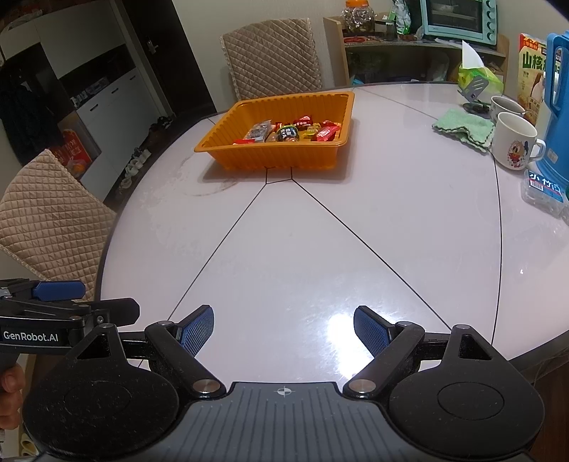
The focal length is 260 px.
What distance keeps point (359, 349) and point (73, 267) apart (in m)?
1.049

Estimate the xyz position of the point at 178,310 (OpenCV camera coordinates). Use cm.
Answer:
(-14.5, 8.9, 33.5)

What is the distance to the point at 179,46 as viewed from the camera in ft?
7.240

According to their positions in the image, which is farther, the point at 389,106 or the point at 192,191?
the point at 389,106

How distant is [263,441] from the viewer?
0.040m

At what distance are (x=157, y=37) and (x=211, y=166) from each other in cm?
301.7

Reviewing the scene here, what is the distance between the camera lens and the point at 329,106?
0.501 meters

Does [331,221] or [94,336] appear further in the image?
[331,221]

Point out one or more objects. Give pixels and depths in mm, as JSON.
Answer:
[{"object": "snacks", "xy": [292, 132], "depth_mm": 494}]

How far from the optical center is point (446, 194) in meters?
0.346

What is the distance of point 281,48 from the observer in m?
1.002

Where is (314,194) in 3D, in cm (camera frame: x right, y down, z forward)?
(4.7, -7.8, 40.5)

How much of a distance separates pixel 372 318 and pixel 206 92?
3337mm

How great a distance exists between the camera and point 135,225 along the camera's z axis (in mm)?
478

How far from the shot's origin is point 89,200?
0.865 metres

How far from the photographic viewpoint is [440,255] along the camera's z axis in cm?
29.4

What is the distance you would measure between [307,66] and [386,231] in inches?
43.81

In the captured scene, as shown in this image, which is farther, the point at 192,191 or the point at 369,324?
the point at 192,191
